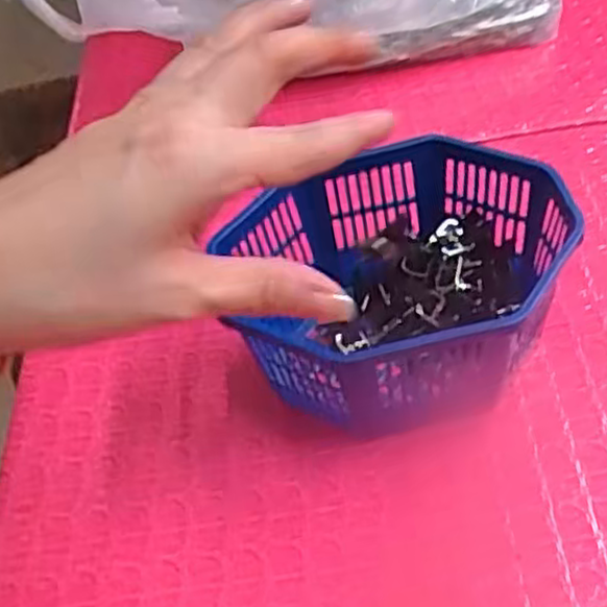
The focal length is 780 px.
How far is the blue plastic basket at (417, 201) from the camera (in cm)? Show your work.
Endpoints: (206, 245), (579, 243)
Physical span ≈ 16.6 cm
Apparent span = √((579 - 206)² + (245 - 243)²) = 373 px
Distance from the camera = focal length · physical span / apparent span = 780 · 16.6 / 373 = 34.7 cm
